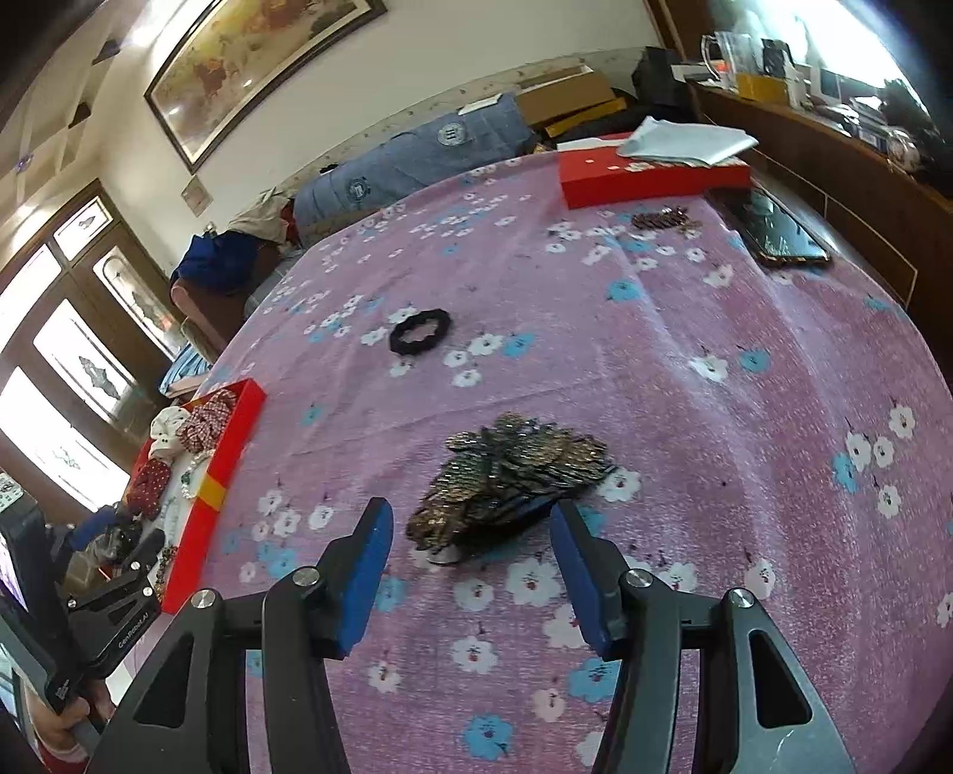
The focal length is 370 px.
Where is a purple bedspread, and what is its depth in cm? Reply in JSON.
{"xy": [772, 417], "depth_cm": 14.3}
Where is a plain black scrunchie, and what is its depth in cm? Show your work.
Location: (402, 348)
Endpoints: (389, 346), (451, 319)
Size in pixels = √((451 − 389)² + (346 − 319)²) = 68 px
Physical size ≈ 5.8 cm
Distance = focal length × physical size / size in pixels = 370 × 5.8 / 68 = 31.6 cm
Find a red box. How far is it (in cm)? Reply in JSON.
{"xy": [594, 175], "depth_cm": 32.8}
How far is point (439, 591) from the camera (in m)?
0.16
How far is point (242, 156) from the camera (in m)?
1.65
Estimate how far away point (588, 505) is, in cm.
16.3
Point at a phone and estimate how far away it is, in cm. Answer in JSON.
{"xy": [746, 202], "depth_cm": 25.1}
